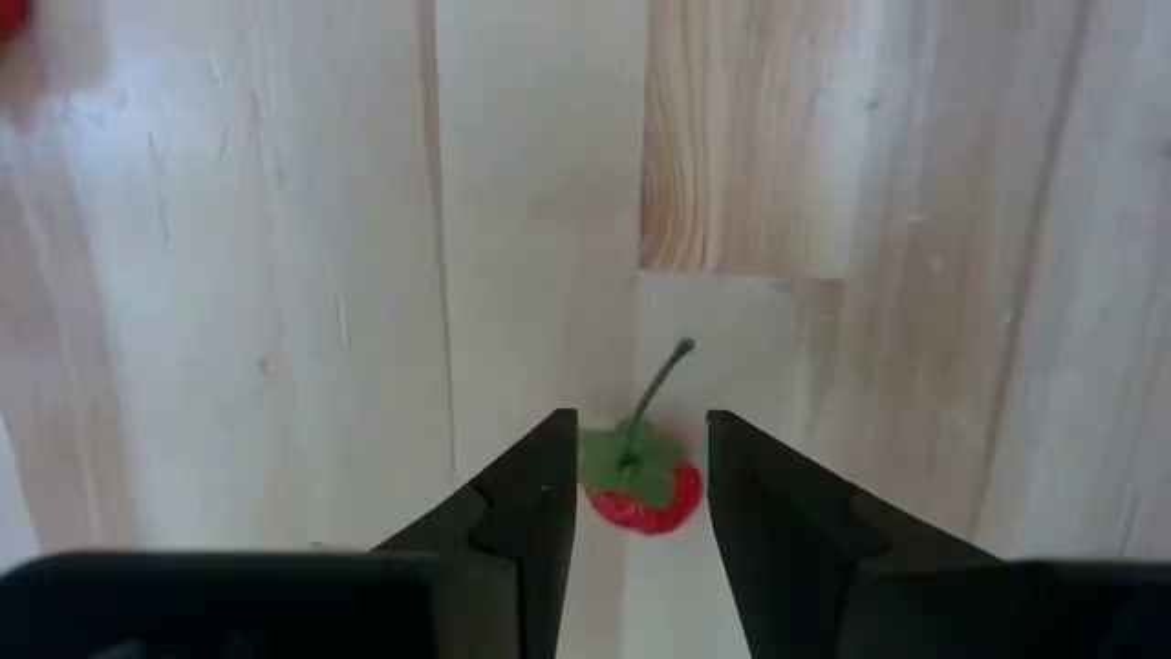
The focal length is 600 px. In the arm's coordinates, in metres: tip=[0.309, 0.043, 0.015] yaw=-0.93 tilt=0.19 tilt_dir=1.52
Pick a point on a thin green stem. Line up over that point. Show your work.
Thin green stem: at (685, 346)
Spot straight below the gripper: (651, 385)
Error right in the image ~ 0.007 m
Error up in the image ~ 0.009 m
Image right, in the arm's axes = (cos(yaw), sin(yaw)) = (cos(-0.93), sin(-0.93)) = (0.598, -0.802)
Image up, in the arm's axes = (-sin(yaw), cos(yaw)) = (0.802, 0.598)
Move = error right * image right + error up * image up = 0.007 * (0.598, -0.802) + 0.009 * (0.802, 0.598) = (0.011, 0.000) m
New position = tip + move = (0.309, 0.043) + (0.011, 0.000) = (0.320, 0.043) m
Distance to move = sqrt(0.011**2 + 0.000**2) = 0.011 m
Lined up before the move (within 0.02 m)? 0.011 < 0.02, so yes
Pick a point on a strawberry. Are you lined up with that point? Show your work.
Strawberry: at (641, 478)
Spot straight below the gripper: (651, 385)
Error right in the image ~ -0.003 m
Error up in the image ~ -0.022 m
Image right, in the arm's axes = (cos(yaw), sin(yaw)) = (cos(-0.93), sin(-0.93)) = (0.598, -0.802)
Image up, in the arm's axes = (-sin(yaw), cos(yaw)) = (0.802, 0.598)
Move = error right * image right + error up * image up = -0.003 * (0.598, -0.802) + (-0.022) * (0.802, 0.598) = (-0.019, -0.011) m
New position = tip + move = (0.309, 0.043) + (-0.019, -0.011) = (0.290, 0.032) m
Distance to move = sqrt((-0.019)**2 + (-0.011)**2) = 0.022 m
Lined up (within 0.02 m)? 0.022 >= 0.02, so no
